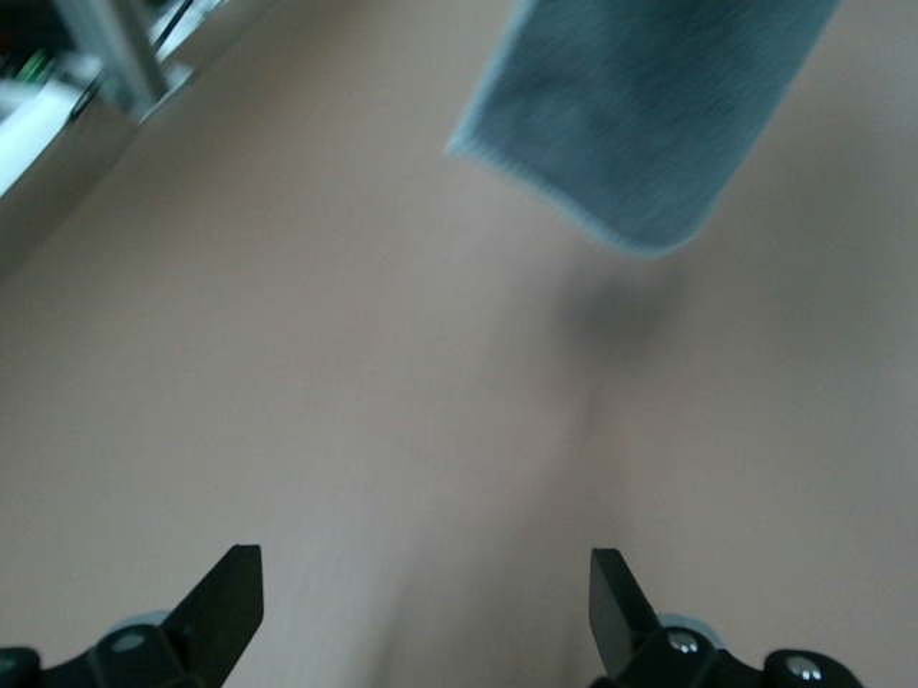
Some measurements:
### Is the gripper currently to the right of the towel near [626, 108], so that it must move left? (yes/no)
no

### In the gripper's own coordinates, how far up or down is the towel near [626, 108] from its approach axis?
up by 0.160 meters

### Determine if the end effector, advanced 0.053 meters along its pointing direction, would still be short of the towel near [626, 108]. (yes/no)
yes

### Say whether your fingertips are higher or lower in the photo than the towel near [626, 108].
lower

